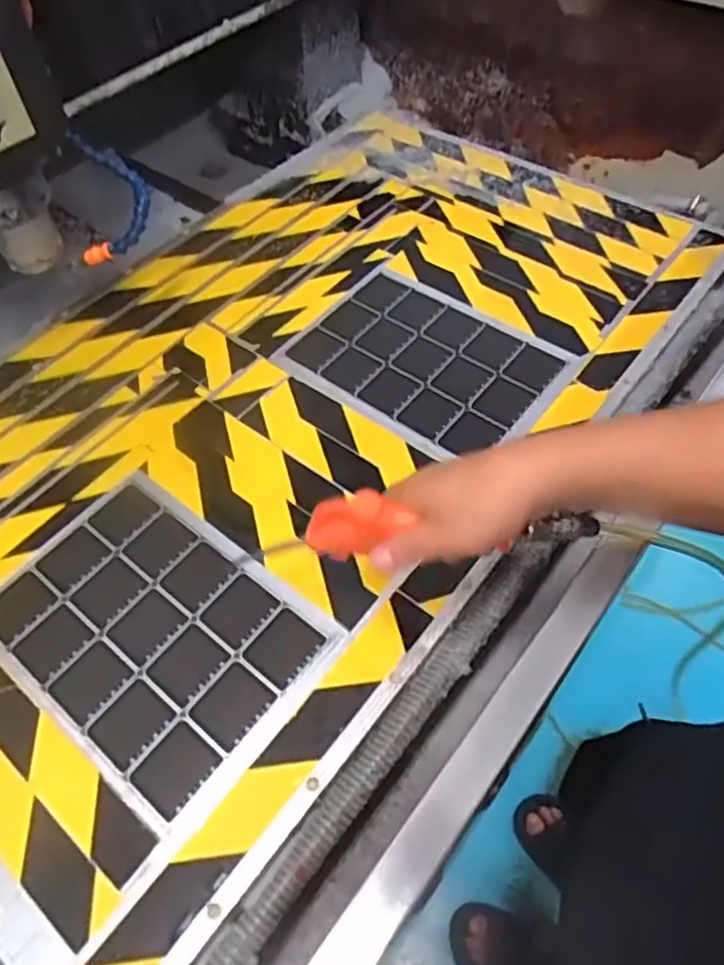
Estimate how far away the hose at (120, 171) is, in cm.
71.7
